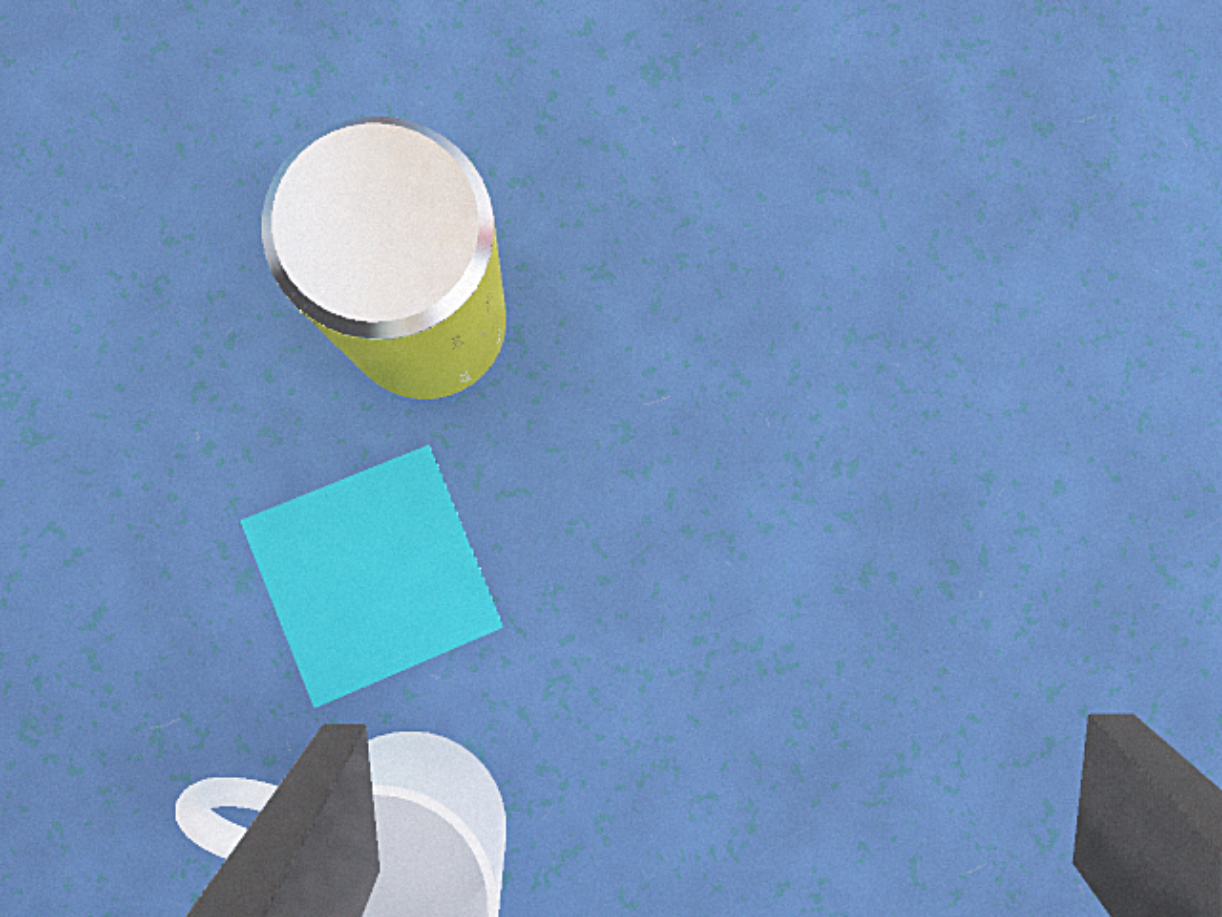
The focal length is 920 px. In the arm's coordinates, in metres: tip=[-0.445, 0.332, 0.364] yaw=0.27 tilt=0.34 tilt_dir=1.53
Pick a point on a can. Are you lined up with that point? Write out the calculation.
Can: pixel (390, 253)
Going straight down, the gripper lands at: (589, 613)
Offset right in the picture ≈ -0.062 m
Offset up in the picture ≈ 0.113 m
Picture right, in the arm's axes = (cos(yaw), sin(yaw)) = (cos(0.27), sin(0.27)) = (0.964, 0.267)
Picture up, in the arm's axes = (-sin(yaw), cos(yaw)) = (-0.267, 0.964)
Move = offset right × picture right + offset up × picture up = -0.062 × (0.964, 0.267) + 0.113 × (-0.267, 0.964) = (-0.090, 0.092) m
New position = tip + move = (-0.445, 0.332) + (-0.090, 0.092) = (-0.535, 0.424) m
Distance to move = √((-0.090)² + 0.092²) = 0.129 m
Lined up (within 0.02 m)? 0.129 ≥ 0.02, so no
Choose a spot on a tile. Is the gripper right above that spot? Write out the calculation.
Tile: pixel (371, 575)
Going straight down, the gripper lands at: (589, 613)
Offset right in the picture ≈ -0.088 m
Offset up in the picture ≈ 0.017 m
Picture right, in the arm's axes = (cos(yaw), sin(yaw)) = (cos(0.27), sin(0.27)) = (0.964, 0.267)
Picture up, in the arm's axes = (-sin(yaw), cos(yaw)) = (-0.267, 0.964)
Move = offset right × picture right + offset up × picture up = -0.088 × (0.964, 0.267) + 0.017 × (-0.267, 0.964) = (-0.089, -0.007) m
New position = tip + move = (-0.445, 0.332) + (-0.089, -0.007) = (-0.534, 0.325) m
Distance to move = √((-0.089)² + (-0.007)²) = 0.089 m
Lined up (within 0.02 m)? 0.089 ≥ 0.02, so no
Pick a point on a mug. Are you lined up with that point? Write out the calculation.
Mug: pixel (405, 830)
Going straight down, the gripper lands at: (589, 613)
Offset right in the picture ≈ -0.074 m
Offset up in the picture ≈ -0.082 m
Picture right, in the arm's axes = (cos(yaw), sin(yaw)) = (cos(0.27), sin(0.27)) = (0.964, 0.267)
Picture up, in the arm's axes = (-sin(yaw), cos(yaw)) = (-0.267, 0.964)
Move = offset right × picture right + offset up × picture up = -0.074 × (0.964, 0.267) + (-0.082) × (-0.267, 0.964) = (-0.049, -0.099) m
New position = tip + move = (-0.445, 0.332) + (-0.049, -0.099) = (-0.494, 0.233) m
Distance to move = √((-0.049)² + (-0.099)²) = 0.110 m
Lined up (within 0.02 m)? 0.110 ≥ 0.02, so no
